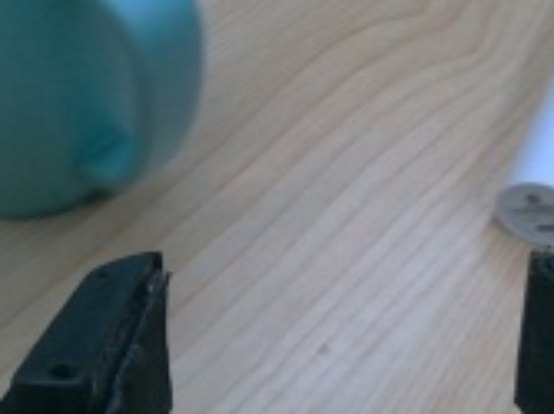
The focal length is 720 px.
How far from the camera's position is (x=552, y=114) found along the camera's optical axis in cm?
21.0

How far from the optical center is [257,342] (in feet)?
0.611

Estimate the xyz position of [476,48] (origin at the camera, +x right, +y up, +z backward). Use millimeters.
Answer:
(69, 54, -254)

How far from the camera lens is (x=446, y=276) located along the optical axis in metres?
0.200

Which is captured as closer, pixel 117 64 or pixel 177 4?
pixel 177 4

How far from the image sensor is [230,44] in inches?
9.84

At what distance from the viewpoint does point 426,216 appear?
0.695 feet

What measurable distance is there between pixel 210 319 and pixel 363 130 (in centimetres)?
8.1

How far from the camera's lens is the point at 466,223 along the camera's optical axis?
21.1cm

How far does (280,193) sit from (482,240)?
6.0 centimetres

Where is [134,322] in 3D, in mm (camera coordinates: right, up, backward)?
(-17, -14, -85)

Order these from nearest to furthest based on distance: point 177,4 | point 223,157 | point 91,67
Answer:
point 177,4, point 91,67, point 223,157

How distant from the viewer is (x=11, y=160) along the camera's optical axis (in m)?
0.178

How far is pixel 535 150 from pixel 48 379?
0.541ft

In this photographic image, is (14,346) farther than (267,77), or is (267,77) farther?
(267,77)

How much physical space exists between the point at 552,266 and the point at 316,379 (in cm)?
9.9

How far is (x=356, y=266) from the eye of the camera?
20.1 centimetres

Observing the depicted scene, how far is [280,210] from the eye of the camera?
8.30 inches

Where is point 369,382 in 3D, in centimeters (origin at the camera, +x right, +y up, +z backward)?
(2.4, -4.5, -18.1)

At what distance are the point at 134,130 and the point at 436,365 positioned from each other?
9.7 cm

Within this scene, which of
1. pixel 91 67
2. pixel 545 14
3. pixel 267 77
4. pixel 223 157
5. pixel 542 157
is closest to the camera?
pixel 91 67

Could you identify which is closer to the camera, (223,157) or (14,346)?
(14,346)

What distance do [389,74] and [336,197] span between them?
5.5 cm
